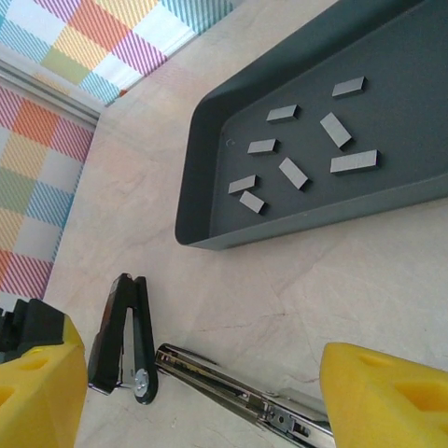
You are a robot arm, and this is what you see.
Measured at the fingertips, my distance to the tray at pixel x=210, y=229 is 31 centimeters.
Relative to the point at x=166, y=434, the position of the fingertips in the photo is higher.
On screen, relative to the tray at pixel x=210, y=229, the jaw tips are lower.
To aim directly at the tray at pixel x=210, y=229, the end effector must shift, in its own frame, down.
